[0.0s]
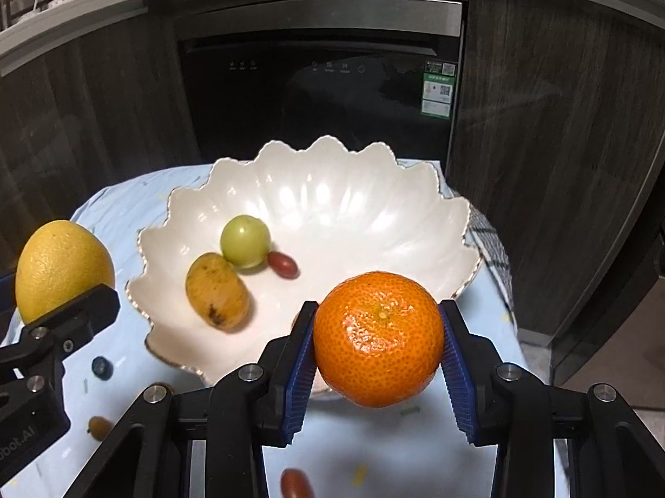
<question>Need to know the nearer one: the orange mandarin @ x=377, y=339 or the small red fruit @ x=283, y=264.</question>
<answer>Closer: the orange mandarin</answer>
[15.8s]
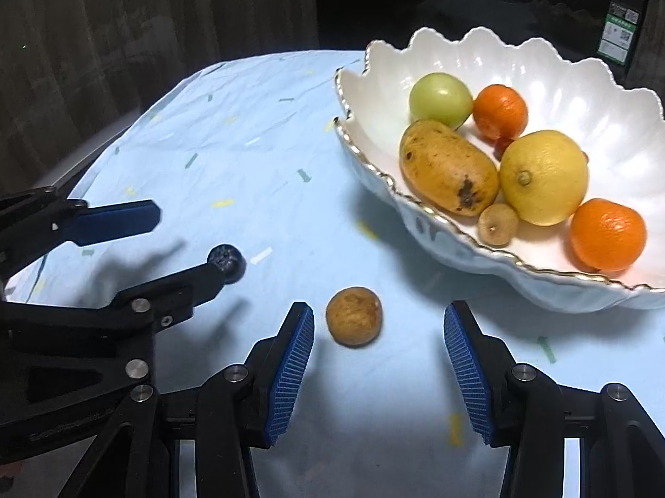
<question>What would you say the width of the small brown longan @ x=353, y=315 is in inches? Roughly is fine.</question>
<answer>I'd say 1in.</answer>
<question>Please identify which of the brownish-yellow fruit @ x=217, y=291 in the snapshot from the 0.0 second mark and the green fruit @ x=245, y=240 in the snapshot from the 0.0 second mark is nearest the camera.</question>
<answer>The brownish-yellow fruit, it seems.</answer>
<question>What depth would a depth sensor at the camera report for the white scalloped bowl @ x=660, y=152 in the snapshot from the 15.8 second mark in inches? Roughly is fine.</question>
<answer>Roughly 8in.</answer>
